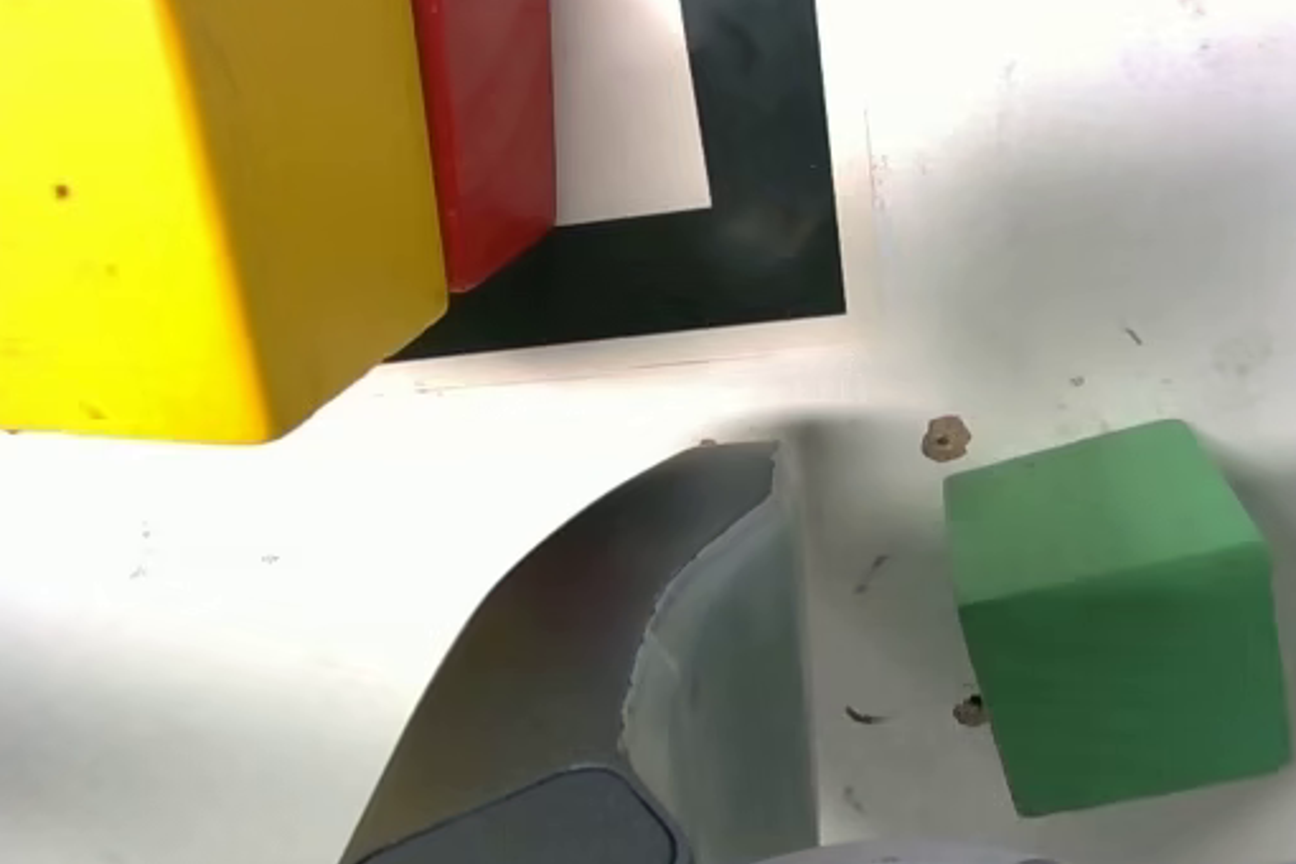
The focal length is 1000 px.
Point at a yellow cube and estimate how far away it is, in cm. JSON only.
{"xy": [212, 229], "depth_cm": 7.4}
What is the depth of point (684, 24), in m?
0.135
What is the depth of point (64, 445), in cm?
17.6
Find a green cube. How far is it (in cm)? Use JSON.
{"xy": [1109, 560], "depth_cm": 13.0}
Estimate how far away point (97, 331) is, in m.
0.078
